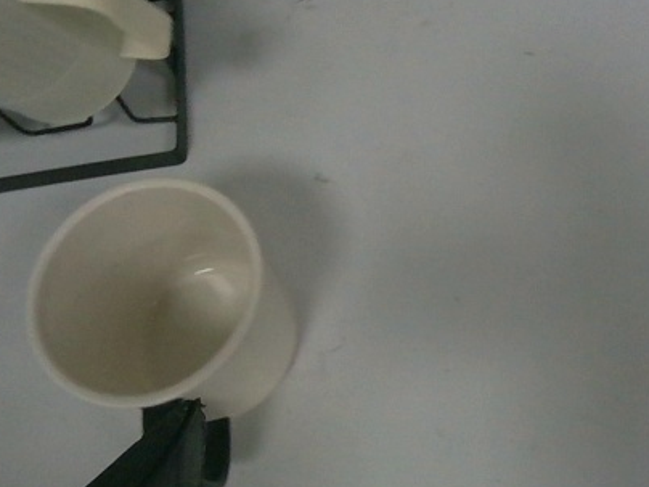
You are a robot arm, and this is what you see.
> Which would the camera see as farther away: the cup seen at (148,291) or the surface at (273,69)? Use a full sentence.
Ranking the cup seen at (148,291) and the surface at (273,69) by depth, the farther comes out as the surface at (273,69).
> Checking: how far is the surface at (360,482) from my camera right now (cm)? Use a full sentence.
The camera sees the surface at (360,482) at a depth of 29.2 cm.
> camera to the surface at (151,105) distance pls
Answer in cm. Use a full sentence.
Measured from the camera, the surface at (151,105) is 38.9 cm away.
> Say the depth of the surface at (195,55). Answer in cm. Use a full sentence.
The range from the camera to the surface at (195,55) is 40.8 cm.
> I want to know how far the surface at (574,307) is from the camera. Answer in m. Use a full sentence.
The surface at (574,307) appears at a camera distance of 0.306 m.
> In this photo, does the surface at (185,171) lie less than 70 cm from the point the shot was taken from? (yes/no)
yes
